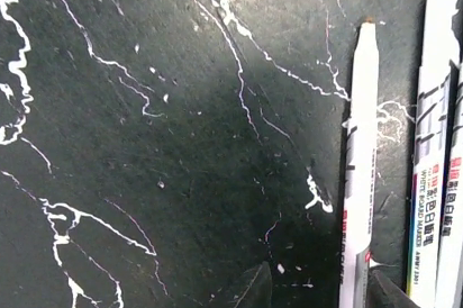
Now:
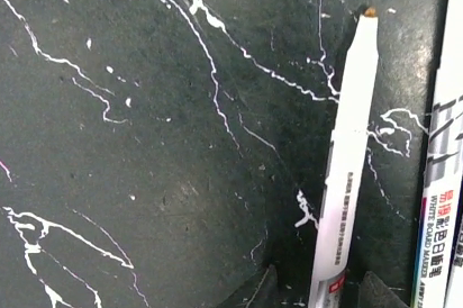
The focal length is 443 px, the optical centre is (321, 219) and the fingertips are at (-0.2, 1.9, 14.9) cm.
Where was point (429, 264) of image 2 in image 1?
[423, 233]
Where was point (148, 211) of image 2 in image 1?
[175, 198]
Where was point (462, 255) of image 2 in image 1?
[449, 225]
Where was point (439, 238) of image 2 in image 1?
[430, 208]
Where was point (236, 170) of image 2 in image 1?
[256, 157]
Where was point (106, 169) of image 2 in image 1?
[139, 159]
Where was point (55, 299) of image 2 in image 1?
[77, 292]
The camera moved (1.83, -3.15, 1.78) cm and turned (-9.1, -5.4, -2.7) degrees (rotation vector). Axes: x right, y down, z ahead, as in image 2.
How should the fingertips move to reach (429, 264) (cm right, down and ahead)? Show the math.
Same point in image 1: (423, 233)
Lens distortion: small
With the camera's turn undone = (423, 233) rotated by (9.1, 5.4, 2.7) degrees = (470, 168)
Disparity in y = 168 - 264 = -96 px
Pixels from centre = 168 - 219 = -51 px
Depth = (focal length * move down - pixels from centre * move ahead) / disparity = (443 * (-3.15) - (-51) * 1.78) / (-96) = (-1395.45 - (-90.78)) / (-96) = -1304.67 / (-96) = 13.6 cm
Right of the camera = (x - centre x) * depth / focal length = (429 - 321) * 13.6 / 443 = 3.3 cm
Down from the camera = (y - centre y) * depth / focal length = (264 - 219) * 13.6 / 443 = 1.4 cm
Offset = (right, down, depth) - fingertips = (3.3, 1.4, 13.6) - (-0.2, 1.9, 14.9) = (3.5, -0.5, -1.3) cm
Between the fingers? maybe
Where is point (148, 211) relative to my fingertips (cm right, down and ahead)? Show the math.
Same point in image 1: (175, 198)
Lens distortion: small
With the camera's turn undone = (175, 198) rotated by (9.1, 5.4, 2.7) degrees = (220, 122)
Disparity in y = 122 - 211 = -89 px
Pixels from centre = 122 - 219 = -97 px
Depth = (focal length * move down - pixels from centre * move ahead) / disparity = (443 * (-3.15) - (-97) * 1.78) / (-89) = (-1395.45 - (-172.66)) / (-89) = -1222.79 / (-89) = 13.7 cm
Right of the camera = (x - centre x) * depth / focal length = (148 - 321) * 13.7 / 443 = -5.4 cm
Down from the camera = (y - centre y) * depth / focal length = (211 - 219) * 13.7 / 443 = -0.2 cm
Offset = (right, down, depth) - fingertips = (-5.4, -0.2, 13.7) - (-0.2, 1.9, 14.9) = (-5.2, -2.1, -1.2) cm
Between the fingers? no
